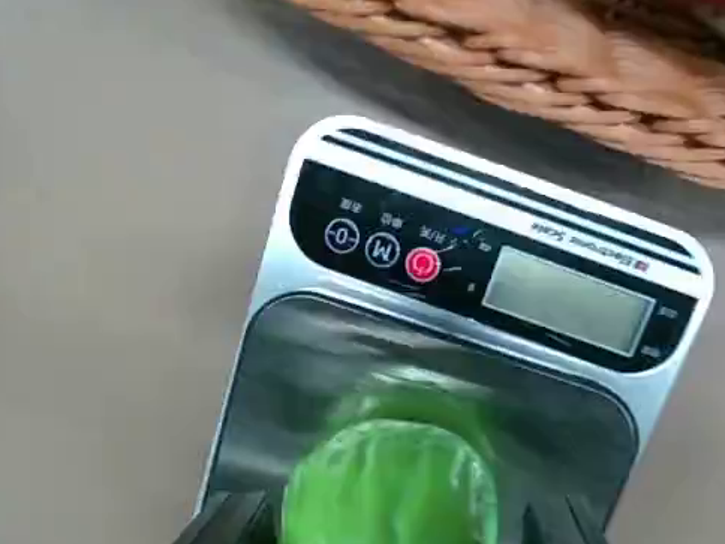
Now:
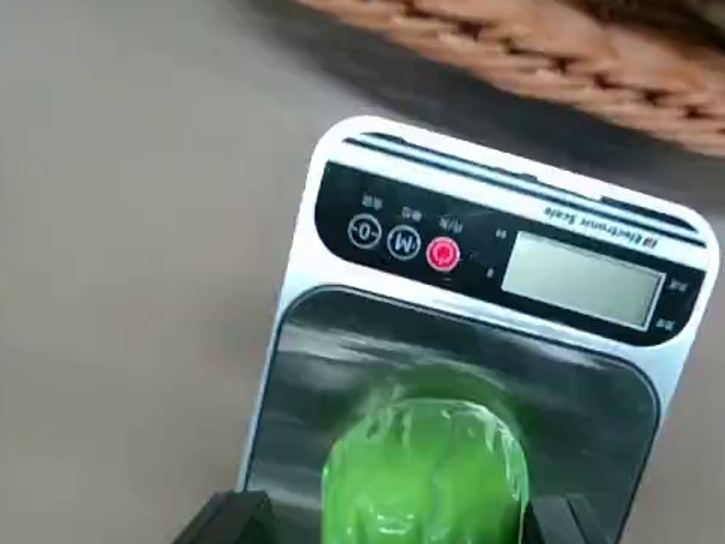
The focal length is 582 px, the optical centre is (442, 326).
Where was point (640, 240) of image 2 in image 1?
[631, 262]
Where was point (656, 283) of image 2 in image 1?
[645, 309]
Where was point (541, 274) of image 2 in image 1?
[524, 292]
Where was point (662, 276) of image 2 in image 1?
[652, 301]
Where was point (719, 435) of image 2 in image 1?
[700, 465]
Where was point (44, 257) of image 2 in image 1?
[10, 238]
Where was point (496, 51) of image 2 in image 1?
[483, 60]
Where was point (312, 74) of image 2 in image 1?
[296, 63]
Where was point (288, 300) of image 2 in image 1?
[258, 302]
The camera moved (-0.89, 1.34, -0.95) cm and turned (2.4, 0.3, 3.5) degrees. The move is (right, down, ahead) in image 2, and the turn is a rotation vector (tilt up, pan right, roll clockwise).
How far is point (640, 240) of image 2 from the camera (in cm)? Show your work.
Match in image 1: (631, 262)
Lens distortion: small
Without the rotation = (631, 262) rotated by (-2.4, -0.3, -3.5) degrees = (623, 275)
Parallax in y = 275 − 240 = 35 px
Pixels from centre = 275 − 326 = -51 px
Depth = (focal length × move down − pixels from centre × move ahead) / parallax = (582 × 1.34 − (-51) × (-0.95)) / 35 = (779.88 − 48.45) / 35 = 731.43 / 35 = 20.9 cm
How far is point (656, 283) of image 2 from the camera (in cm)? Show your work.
Match in image 1: (645, 309)
Lens distortion: small
Without the rotation = (645, 309) rotated by (-2.4, -0.3, -3.5) degrees = (641, 321)
Parallax in y = 321 − 283 = 38 px
Pixels from centre = 321 − 326 = -5 px
Depth = (focal length × move down − pixels from centre × move ahead) / parallax = (582 × 1.34 − (-5) × (-0.95)) / 38 = (779.88 − 4.75) / 38 = 775.13 / 38 = 20.4 cm
